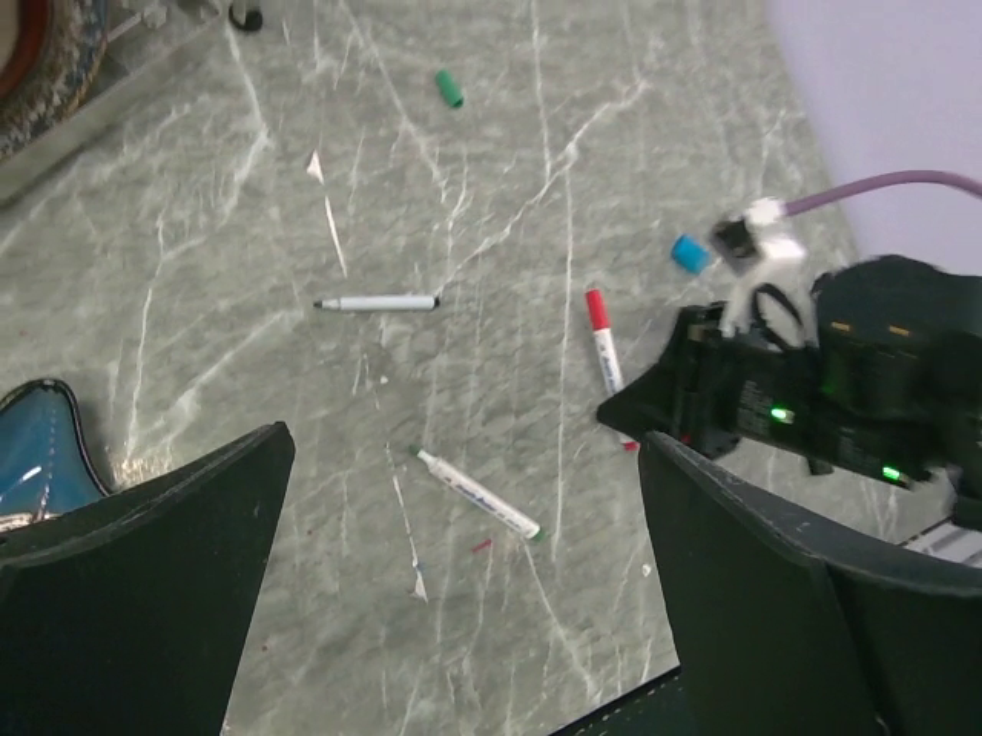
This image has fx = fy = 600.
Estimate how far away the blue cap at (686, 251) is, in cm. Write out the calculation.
True size ≈ 3.7 cm
Edges: (675, 241), (704, 269)
Apparent size = √((704 - 675)² + (269 - 241)²) = 40 px
Depth = focal length · true size / apparent size = 600 · 3.7 / 40 = 55.5 cm
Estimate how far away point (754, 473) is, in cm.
52.8
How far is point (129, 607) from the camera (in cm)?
8.4
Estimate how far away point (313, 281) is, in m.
0.407
